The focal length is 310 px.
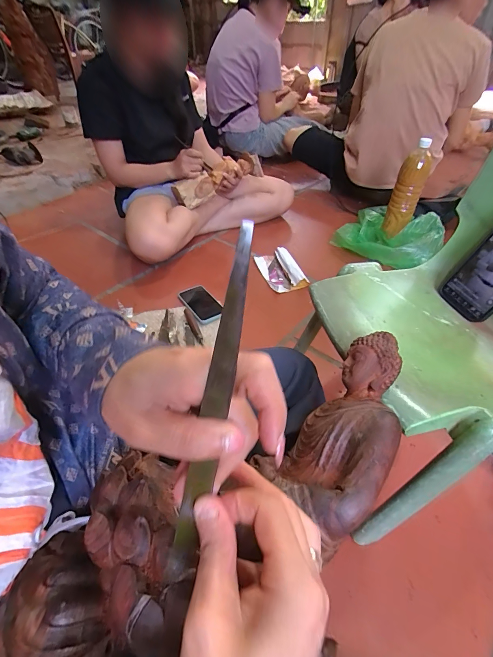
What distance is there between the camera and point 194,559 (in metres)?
0.19

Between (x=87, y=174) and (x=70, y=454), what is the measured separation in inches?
60.37

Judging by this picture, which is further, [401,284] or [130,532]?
[401,284]

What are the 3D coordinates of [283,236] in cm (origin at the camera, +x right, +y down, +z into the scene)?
(13.6, -33.8, 114.9)

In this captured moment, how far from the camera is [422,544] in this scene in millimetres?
457

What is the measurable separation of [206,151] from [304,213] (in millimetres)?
443

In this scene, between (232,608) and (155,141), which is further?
(155,141)

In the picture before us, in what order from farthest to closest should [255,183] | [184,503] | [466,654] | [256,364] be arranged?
[255,183] > [466,654] > [184,503] > [256,364]

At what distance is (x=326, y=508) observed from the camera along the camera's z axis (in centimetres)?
23.9

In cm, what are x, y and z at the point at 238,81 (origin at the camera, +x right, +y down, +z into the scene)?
(-3.2, -107.0, 135.7)

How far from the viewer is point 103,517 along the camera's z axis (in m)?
0.22

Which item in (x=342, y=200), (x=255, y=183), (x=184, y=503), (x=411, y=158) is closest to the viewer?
(x=184, y=503)

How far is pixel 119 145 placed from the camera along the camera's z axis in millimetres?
1032

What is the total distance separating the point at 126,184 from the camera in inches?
42.38

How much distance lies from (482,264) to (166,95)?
1.02 meters

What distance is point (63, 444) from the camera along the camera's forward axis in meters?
0.31

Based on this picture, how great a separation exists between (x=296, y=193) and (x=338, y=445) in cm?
136.0

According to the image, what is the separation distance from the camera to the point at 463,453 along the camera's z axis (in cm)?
33.2

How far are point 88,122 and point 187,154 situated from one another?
1.171ft

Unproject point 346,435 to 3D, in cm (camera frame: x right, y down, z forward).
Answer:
(8.9, 9.5, 28.0)

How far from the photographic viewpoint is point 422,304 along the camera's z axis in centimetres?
47.9

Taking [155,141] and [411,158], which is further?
[155,141]

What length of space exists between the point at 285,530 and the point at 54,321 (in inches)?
9.19
